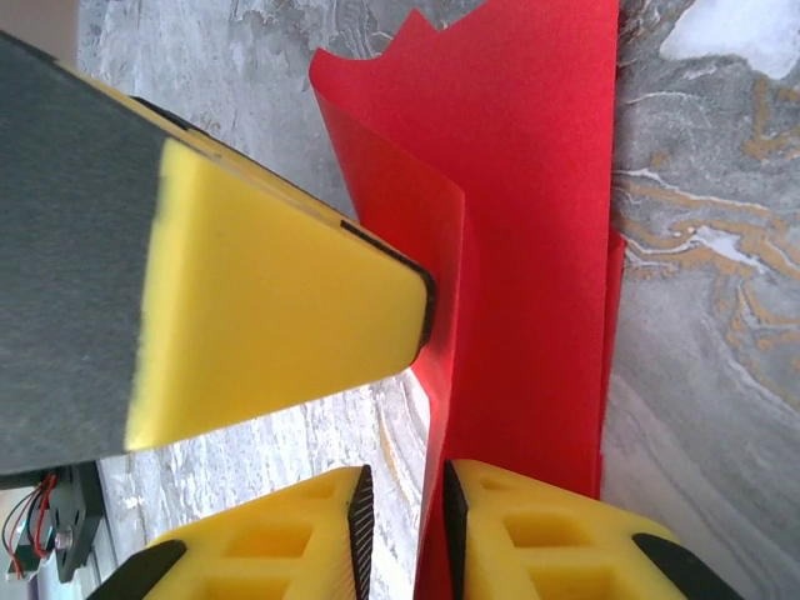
[request] the red sheet at pixel x=470, y=134 less than 11 cm from the end effector fingertips
[reply] yes
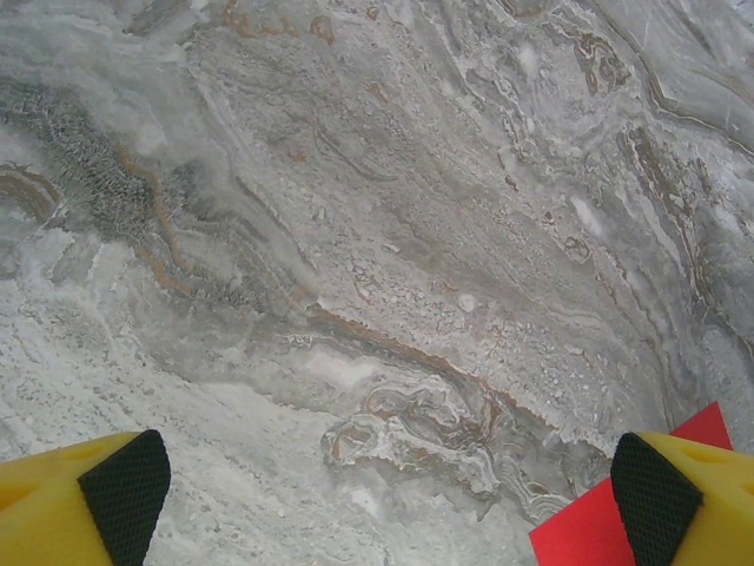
[request] the red paper at pixel x=584, y=535 less than 10 cm from the end effector fingertips
[reply] no
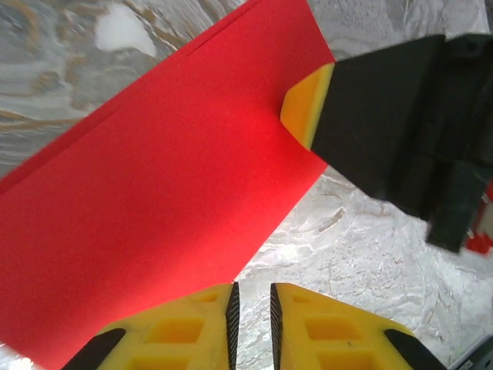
[request] the red paper at pixel x=149, y=204 less than 3 cm from the end effector fingertips
[reply] no
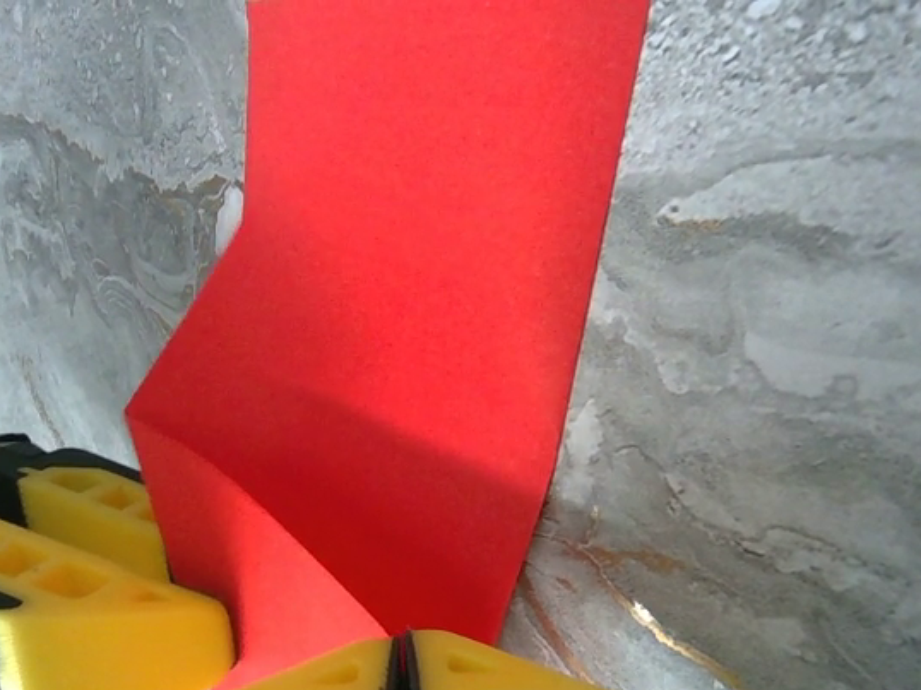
[request] the red paper at pixel x=348, y=411 less than 10 cm from the end effector fingertips
[reply] yes
